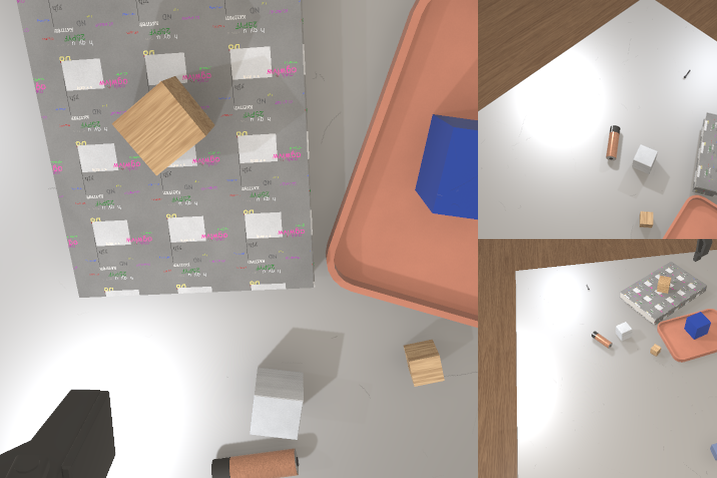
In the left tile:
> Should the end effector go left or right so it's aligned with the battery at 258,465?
left
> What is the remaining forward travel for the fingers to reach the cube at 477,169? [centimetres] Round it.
roughly 20 centimetres
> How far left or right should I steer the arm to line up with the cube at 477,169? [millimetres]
103 millimetres to the right
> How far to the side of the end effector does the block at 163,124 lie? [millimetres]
76 millimetres to the left
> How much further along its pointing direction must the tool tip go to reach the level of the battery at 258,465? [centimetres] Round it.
roughly 25 centimetres
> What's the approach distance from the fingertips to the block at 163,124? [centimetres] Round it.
roughly 19 centimetres
